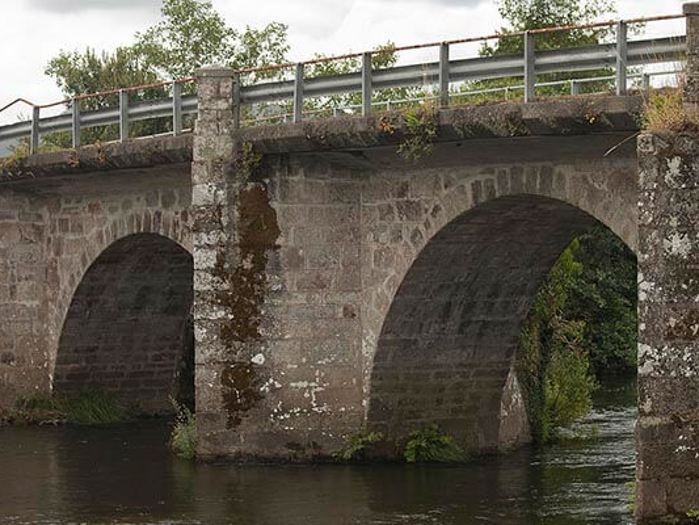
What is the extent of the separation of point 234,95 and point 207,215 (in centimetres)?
154

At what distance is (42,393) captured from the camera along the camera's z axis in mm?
27791

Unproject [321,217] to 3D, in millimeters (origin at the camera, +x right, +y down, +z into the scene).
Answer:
(-328, -540, 20964)

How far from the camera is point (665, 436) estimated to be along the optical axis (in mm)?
14926

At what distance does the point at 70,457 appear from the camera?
23261 mm

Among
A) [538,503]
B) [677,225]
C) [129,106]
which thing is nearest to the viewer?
[677,225]

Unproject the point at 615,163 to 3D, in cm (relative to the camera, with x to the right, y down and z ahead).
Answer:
(269, -100, 1766)

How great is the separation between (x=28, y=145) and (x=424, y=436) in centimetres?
904

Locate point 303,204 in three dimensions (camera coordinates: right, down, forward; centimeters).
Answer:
(-55, -69, 2091)

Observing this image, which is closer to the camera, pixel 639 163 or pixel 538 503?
pixel 639 163

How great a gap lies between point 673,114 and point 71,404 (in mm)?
15079

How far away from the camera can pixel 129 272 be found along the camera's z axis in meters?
27.1

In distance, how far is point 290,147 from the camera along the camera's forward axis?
20289mm

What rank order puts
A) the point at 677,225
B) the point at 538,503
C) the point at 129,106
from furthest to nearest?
the point at 129,106 → the point at 538,503 → the point at 677,225

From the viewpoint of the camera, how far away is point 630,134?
16973 millimetres

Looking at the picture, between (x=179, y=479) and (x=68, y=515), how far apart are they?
8.27ft

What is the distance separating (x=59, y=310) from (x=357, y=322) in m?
8.01

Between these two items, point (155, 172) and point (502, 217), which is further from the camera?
point (155, 172)

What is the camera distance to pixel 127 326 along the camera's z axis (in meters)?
28.4

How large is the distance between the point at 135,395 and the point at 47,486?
28.8 feet

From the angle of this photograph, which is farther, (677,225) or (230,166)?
(230,166)

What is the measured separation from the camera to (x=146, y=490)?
1971 cm

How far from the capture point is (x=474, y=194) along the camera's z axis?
19.2m
